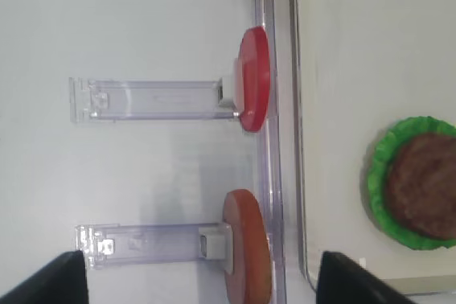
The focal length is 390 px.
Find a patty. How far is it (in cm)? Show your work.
Position in the image: (421, 180)
Endpoints: (420, 135), (420, 233)
Size in the image = 233 - 135 = 98 px
Real size ~ 8.4 cm
Depth = focal length * real size / size in the image = 390 * 8.4 / 98 = 33.4 cm
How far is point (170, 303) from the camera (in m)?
0.35
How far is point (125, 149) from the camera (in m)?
0.35
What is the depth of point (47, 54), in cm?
34.5
